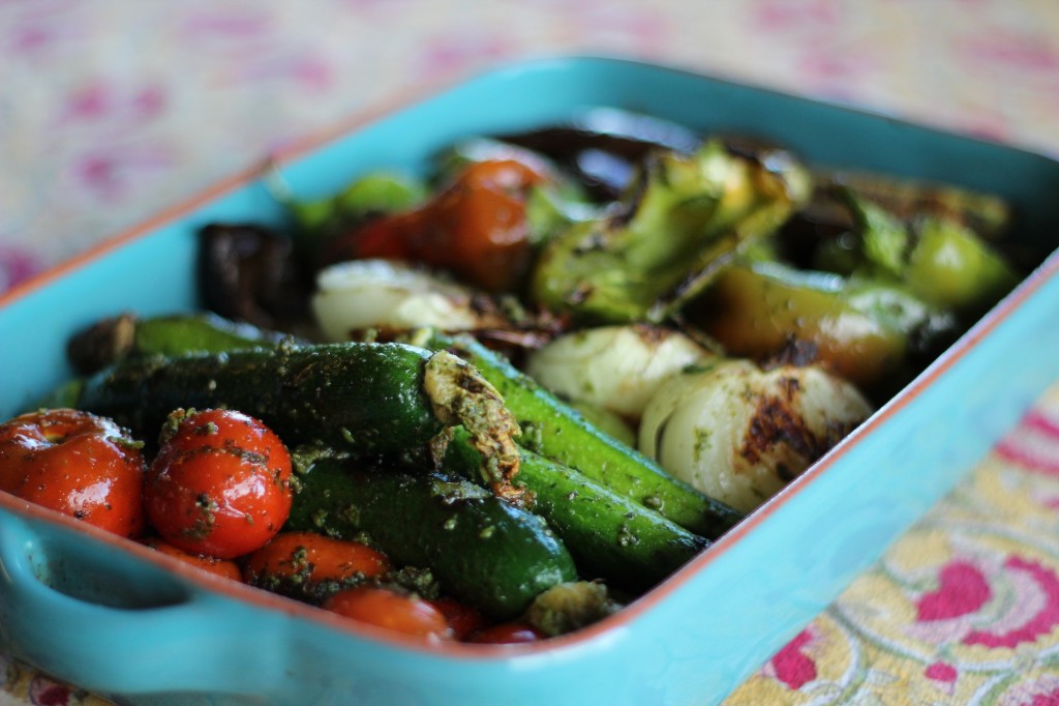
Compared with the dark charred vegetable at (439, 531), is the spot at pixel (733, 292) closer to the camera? nope
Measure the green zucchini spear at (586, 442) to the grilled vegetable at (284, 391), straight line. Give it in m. 0.075 m
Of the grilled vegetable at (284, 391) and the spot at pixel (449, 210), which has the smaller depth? the grilled vegetable at (284, 391)
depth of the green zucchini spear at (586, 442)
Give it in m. 0.439 m
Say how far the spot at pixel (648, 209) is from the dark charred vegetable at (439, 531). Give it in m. 0.161 m
